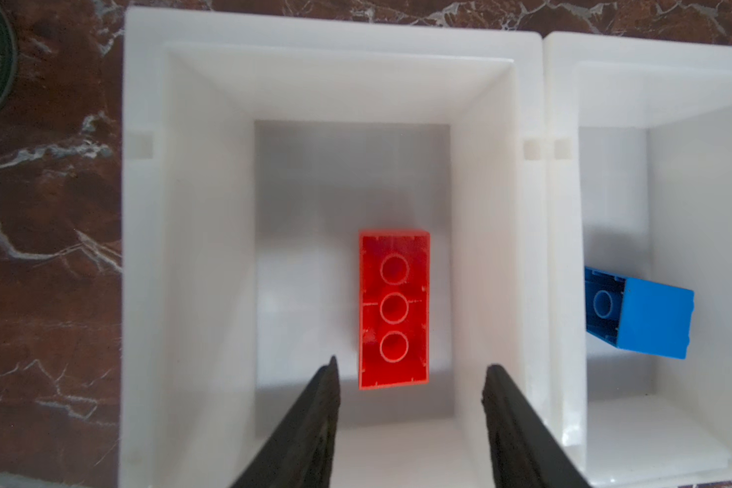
Side of the blue lego with respect to the end effector: left or right? Tell me briefly.
My answer: right.
State the distance between the gripper fingertips and the oblong red plastic lego brick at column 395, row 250. Answer in a sentence.
The fingertips are 62 mm from the oblong red plastic lego brick.
Along the approach direction, how far is the blue lego past the fingertips? Tell me briefly.
55 mm or so.
